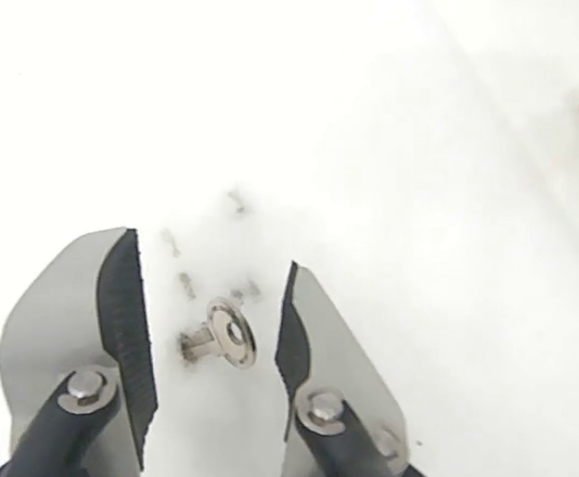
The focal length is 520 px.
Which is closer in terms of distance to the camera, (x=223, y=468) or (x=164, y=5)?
(x=223, y=468)

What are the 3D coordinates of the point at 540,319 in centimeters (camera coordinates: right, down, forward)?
(6.7, 2.2, 14.6)

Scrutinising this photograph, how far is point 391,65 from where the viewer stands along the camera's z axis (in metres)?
0.161

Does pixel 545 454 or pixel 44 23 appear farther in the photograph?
pixel 44 23

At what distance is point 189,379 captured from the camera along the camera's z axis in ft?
0.482

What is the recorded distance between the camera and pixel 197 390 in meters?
0.146

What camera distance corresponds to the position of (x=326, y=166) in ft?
0.514

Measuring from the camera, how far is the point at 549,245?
14.9 centimetres

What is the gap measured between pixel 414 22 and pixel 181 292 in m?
0.106

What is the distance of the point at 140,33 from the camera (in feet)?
0.559

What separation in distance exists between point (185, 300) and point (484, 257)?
0.085 m

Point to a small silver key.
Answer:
[220, 339]

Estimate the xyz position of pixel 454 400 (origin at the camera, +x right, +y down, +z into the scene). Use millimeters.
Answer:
(45, 44, 142)

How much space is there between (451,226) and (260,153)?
5.8cm

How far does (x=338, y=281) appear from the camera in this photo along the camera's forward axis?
0.493 ft

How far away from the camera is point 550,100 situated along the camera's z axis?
0.157 meters

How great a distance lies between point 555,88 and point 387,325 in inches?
3.23
